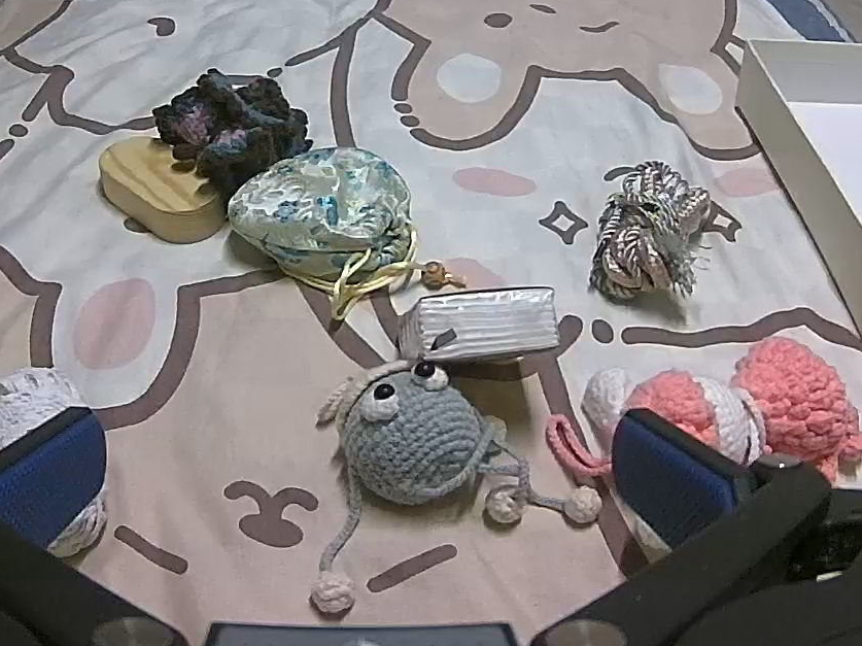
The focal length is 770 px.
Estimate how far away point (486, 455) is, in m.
0.286
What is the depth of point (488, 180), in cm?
45.1
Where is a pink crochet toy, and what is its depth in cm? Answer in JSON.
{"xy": [786, 402], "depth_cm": 27.1}
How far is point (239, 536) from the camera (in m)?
0.274
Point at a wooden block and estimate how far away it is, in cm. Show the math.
Pixel: (174, 202)
Edge pixels: (135, 220), (179, 168)
Apparent span = √((179 − 135)² + (220 − 168)²) = 68 px
Real span ≈ 3.9 cm
Depth = focal length × real span ÷ apparent span = 770 × 3.9 ÷ 68 = 44.2 cm
